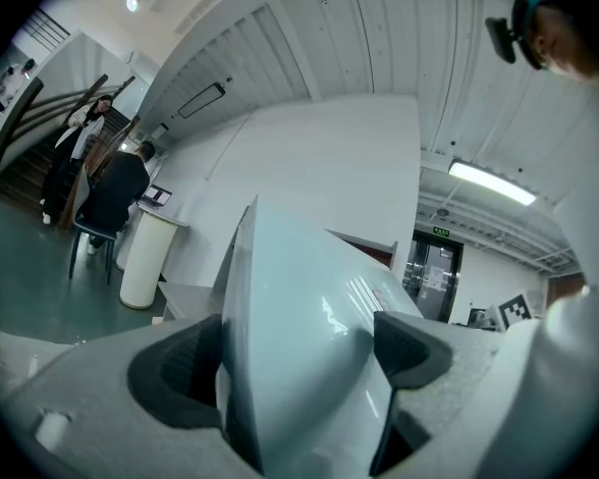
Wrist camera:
Q: Quick one: depth of the spot at pixel (246, 103)? Round it.
A: The range from the camera to the spot at pixel (246, 103) is 1.8 metres.
Q: Quick one: depth of the spot at pixel (166, 295)? Round it.
A: The range from the camera to the spot at pixel (166, 295) is 0.6 metres.
Q: Quick one: depth of the spot at pixel (256, 145)? Round it.
A: The range from the camera to the spot at pixel (256, 145) is 1.4 metres.
Q: Quick one: depth of the spot at pixel (166, 197)? Round it.
A: The range from the camera to the spot at pixel (166, 197) is 1.5 metres.
Q: Quick one: depth of the spot at pixel (417, 119)? Round it.
A: The range from the camera to the spot at pixel (417, 119) is 0.9 metres.
